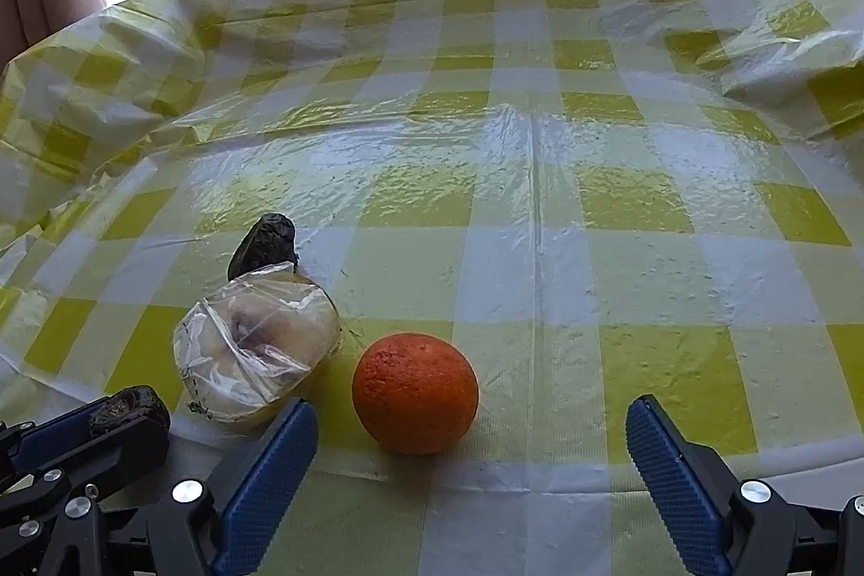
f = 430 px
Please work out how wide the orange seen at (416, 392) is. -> 3.7 cm.
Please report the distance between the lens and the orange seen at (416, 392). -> 11.5 cm.
